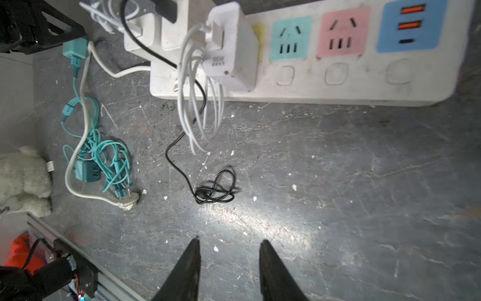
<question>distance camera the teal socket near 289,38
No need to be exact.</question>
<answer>About 16 cm</answer>
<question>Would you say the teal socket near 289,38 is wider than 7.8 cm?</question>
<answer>No</answer>
